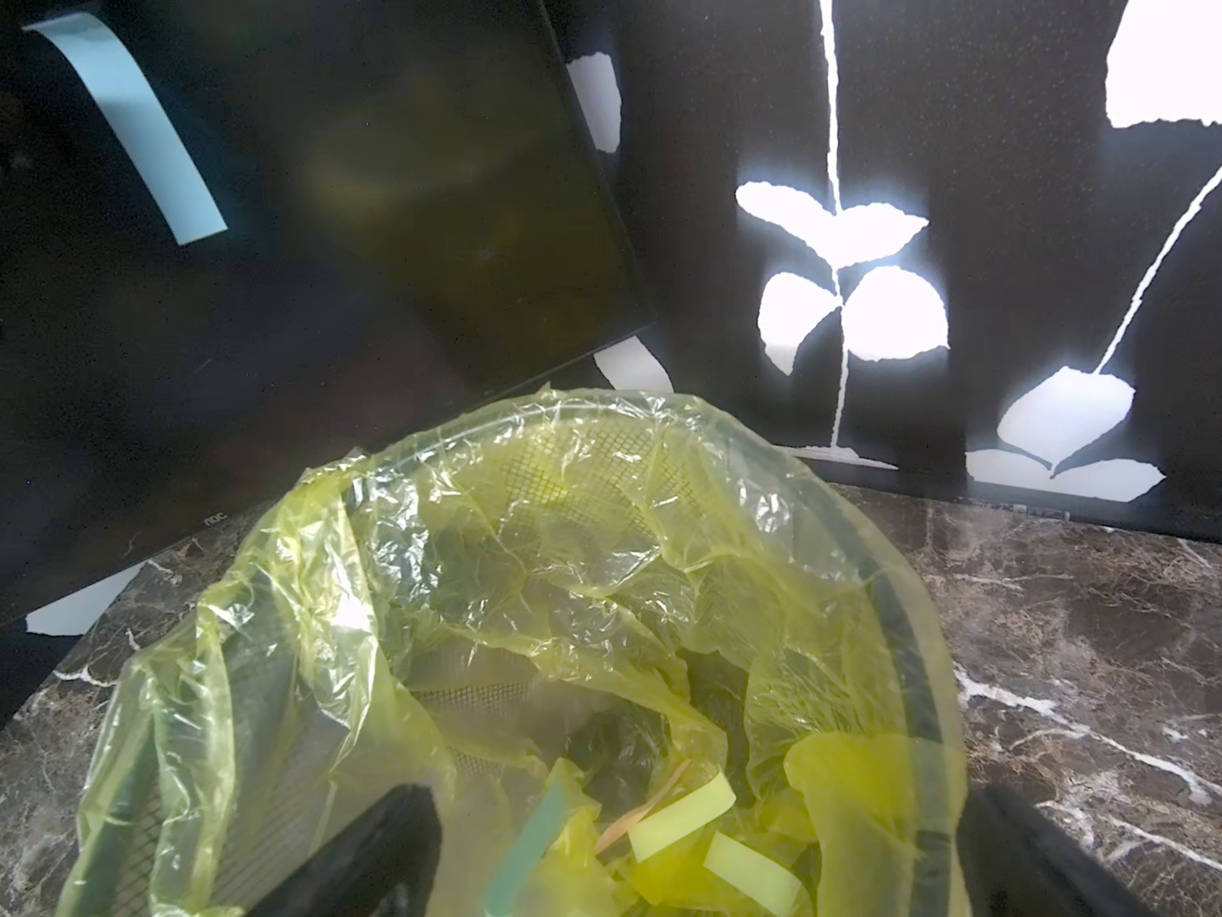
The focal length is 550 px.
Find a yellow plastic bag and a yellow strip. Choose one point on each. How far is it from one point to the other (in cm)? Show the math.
Yellow plastic bag: pixel (582, 599), depth ≈ 29.2 cm
Yellow strip: pixel (669, 825), depth ≈ 32.6 cm
Difference across the image ≈ 13.9 cm
Depth difference = 32.6 - 29.2 = 3.4 cm
Straight-line distance = sqrt(difference across the image^2 + depth difference^2) = sqrt(13.9^2 + 3.4^2) = 14.3 cm
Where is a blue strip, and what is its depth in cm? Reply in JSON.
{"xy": [86, 42], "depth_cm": 19.0}
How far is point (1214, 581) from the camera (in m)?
0.392
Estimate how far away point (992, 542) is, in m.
0.438
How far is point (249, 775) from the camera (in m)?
0.177
